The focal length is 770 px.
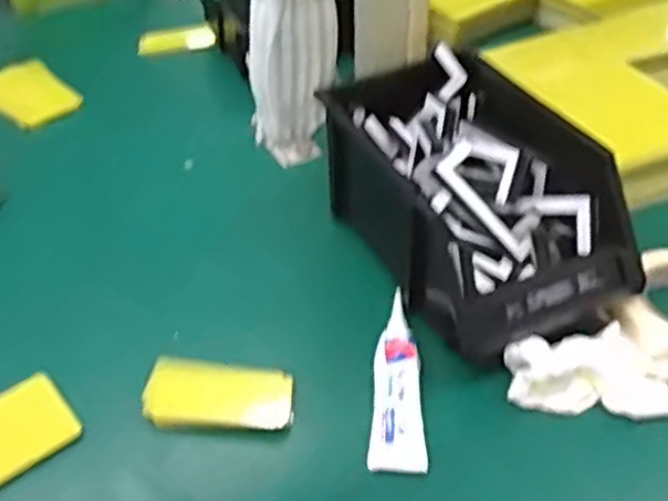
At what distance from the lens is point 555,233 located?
604mm

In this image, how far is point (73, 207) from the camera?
28.84 inches

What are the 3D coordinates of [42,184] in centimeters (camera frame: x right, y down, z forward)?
(-29.9, -6.8, 77.3)

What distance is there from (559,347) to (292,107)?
372 mm

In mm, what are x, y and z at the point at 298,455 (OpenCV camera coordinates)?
(-27, 150, 563)

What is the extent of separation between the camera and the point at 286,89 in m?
0.787

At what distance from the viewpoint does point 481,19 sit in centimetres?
98.4

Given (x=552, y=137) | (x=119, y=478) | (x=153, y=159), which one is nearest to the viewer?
(x=119, y=478)

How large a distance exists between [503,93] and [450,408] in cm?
29.1

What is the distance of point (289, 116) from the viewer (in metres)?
0.801

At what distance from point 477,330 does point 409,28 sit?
39.3cm

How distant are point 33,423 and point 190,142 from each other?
1.219 feet

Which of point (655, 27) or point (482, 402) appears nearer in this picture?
point (482, 402)

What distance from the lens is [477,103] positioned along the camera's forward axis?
0.699m

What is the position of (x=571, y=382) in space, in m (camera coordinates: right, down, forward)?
(0.166, 0.093, 0.555)

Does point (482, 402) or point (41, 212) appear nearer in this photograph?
point (482, 402)

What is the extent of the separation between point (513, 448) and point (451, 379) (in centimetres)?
6.4

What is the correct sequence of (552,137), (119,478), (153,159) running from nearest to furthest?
(119,478) < (552,137) < (153,159)

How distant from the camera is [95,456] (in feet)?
1.762

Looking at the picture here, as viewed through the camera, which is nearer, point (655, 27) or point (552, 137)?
point (552, 137)

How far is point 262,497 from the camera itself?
541 millimetres

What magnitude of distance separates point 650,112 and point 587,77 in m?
0.069

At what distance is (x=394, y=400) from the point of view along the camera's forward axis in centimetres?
54.8
